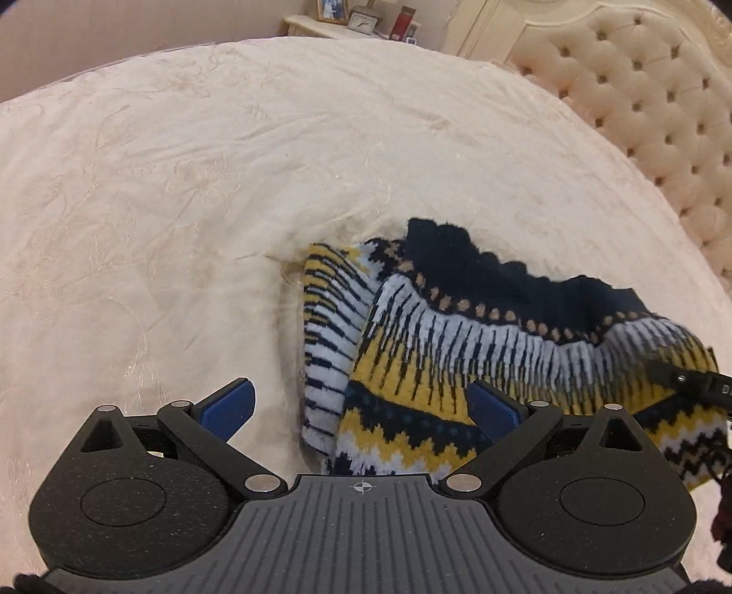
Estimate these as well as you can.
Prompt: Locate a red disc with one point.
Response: This image doesn't seem to have a red disc in it.

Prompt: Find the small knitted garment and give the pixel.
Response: (457, 329)

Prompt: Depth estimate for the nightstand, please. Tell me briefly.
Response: Approximately 88.6 centimetres.

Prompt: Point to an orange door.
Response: There isn't an orange door in this view.

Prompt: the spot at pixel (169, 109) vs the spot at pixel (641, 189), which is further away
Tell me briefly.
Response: Probably the spot at pixel (641, 189).

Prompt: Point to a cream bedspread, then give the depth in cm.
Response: (182, 182), 24.0 centimetres

